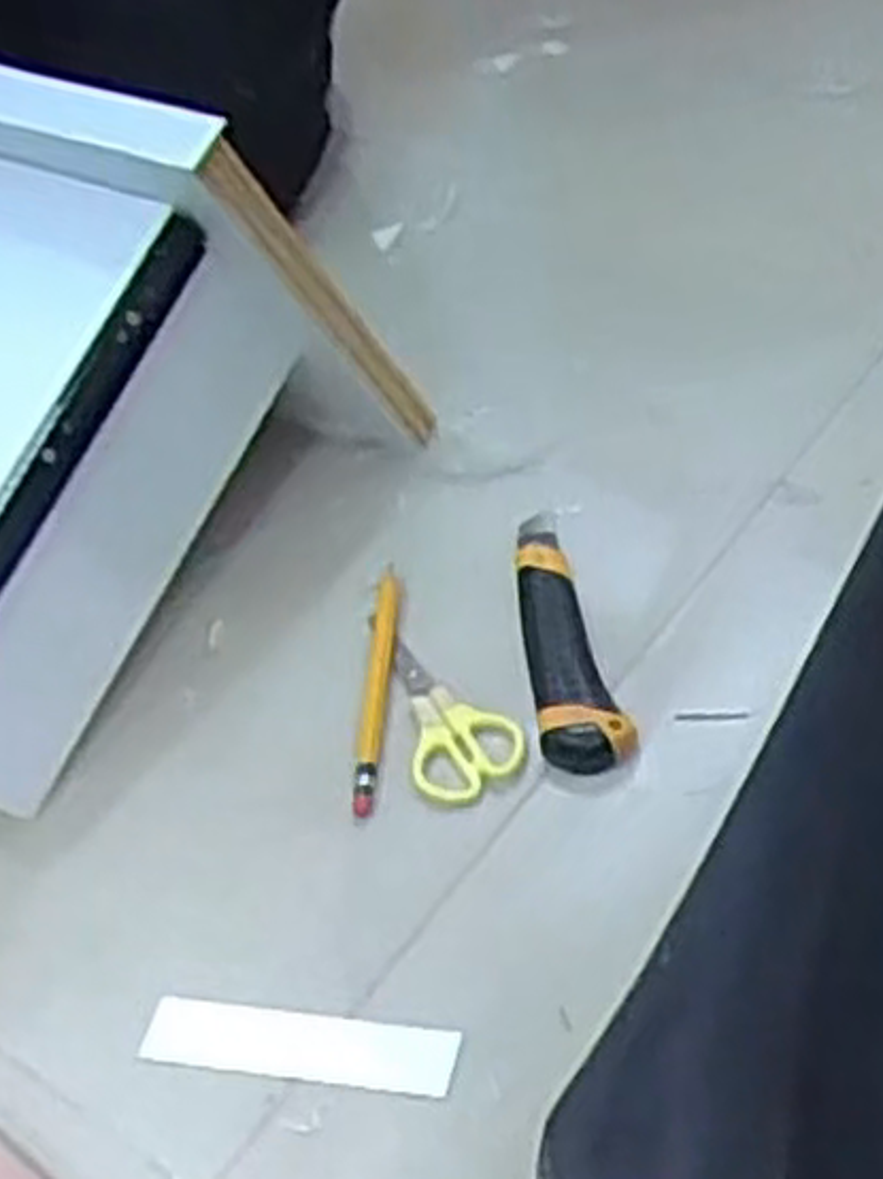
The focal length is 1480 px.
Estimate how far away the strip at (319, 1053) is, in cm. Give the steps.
Edges: (146, 1028), (457, 1066)
Real size across the line of sight: about 12.5 cm
Apparent size = sqrt((457 - 146)^2 + (1066 - 1028)^2) = 313 px
Depth = focal length * real size / apparent size = 1480 * 12.5 / 313 = 59.1 cm
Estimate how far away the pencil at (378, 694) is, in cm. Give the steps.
Edges: (392, 568), (362, 820)
Real size across the line of sight: about 12.2 cm
Apparent size = sqrt((392 - 362)^2 + (820 - 568)^2) = 254 px
Depth = focal length * real size / apparent size = 1480 * 12.2 / 254 = 71.1 cm
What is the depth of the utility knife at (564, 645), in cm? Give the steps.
Edges: (520, 525), (617, 767)
Real size across the line of sight: about 12.5 cm
Apparent size = sqrt((617 - 520)^2 + (767 - 525)^2) = 261 px
Depth = focal length * real size / apparent size = 1480 * 12.5 / 261 = 70.9 cm
